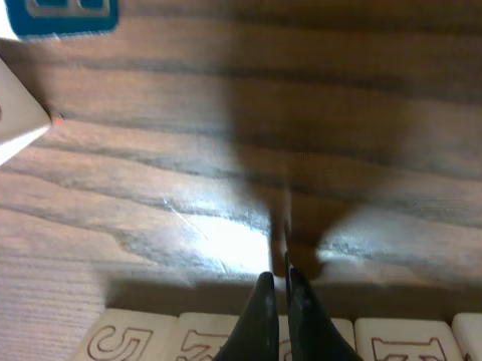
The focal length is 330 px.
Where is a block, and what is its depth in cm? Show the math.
Pixel: (409, 340)
Endpoints: (356, 339), (454, 339)
Apparent span = 454 - 356 = 98 px
Real span ≈ 2.9 cm
Depth = focal length × real span / apparent span = 330 × 2.9 / 98 = 9.8 cm
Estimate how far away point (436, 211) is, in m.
0.086
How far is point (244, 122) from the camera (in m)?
0.082
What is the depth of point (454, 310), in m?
0.100
